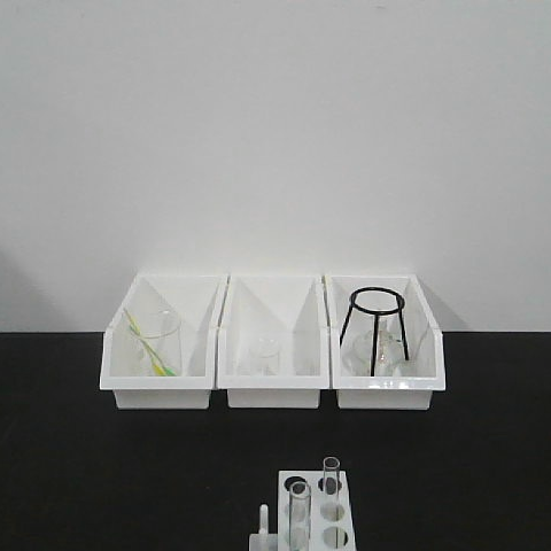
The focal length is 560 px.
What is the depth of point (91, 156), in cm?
88.1
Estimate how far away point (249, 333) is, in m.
0.983
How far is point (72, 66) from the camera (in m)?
0.827
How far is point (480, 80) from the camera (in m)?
0.835
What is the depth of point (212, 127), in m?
0.858
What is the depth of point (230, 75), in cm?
82.7
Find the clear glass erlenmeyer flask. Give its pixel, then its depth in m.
(378, 351), 0.872 m
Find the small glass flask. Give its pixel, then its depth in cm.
(264, 361), 89.7 cm
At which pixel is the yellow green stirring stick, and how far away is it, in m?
(157, 362), 0.863 m
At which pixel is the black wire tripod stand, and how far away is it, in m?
(355, 307), 0.955 m
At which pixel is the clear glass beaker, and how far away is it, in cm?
(162, 346), 93.5 cm
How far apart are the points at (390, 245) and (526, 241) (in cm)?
22.7
